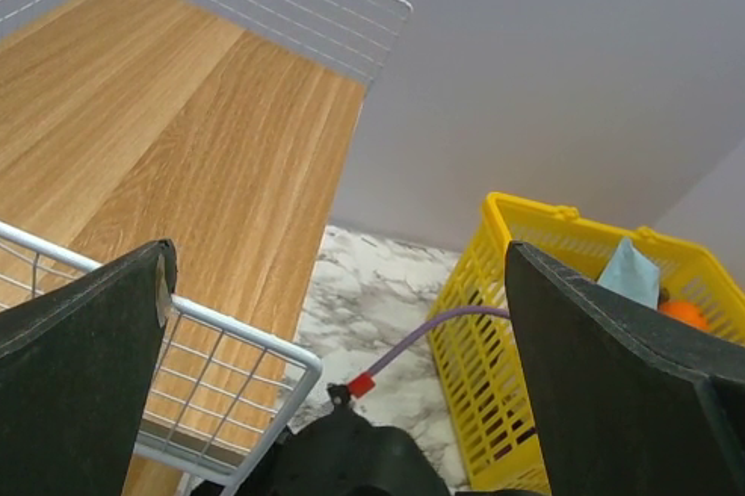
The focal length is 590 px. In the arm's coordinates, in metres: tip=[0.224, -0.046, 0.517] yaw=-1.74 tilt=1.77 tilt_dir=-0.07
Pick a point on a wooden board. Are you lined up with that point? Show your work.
Wooden board: at (135, 118)
Going straight down, the gripper lands at: (225, 431)
Error right in the picture ≈ -0.075 m
Error up in the picture ≈ 0.148 m
Picture right, in the arm's axes = (cos(yaw), sin(yaw)) = (cos(-1.74), sin(-1.74)) = (-0.168, -0.986)
Picture up, in the arm's axes = (-sin(yaw), cos(yaw)) = (0.986, -0.168)
Move = error right * picture right + error up * picture up = -0.075 * (-0.168, -0.986) + 0.148 * (0.986, -0.168) = (0.159, 0.049) m
Target = tip + move = (0.224, -0.046) + (0.159, 0.049) = (0.383, 0.003) m
Length of the move = sqrt(0.159^2 + 0.049^2) = 0.166 m
Lined up (within 0.02 m)? 0.166 >= 0.02, so no
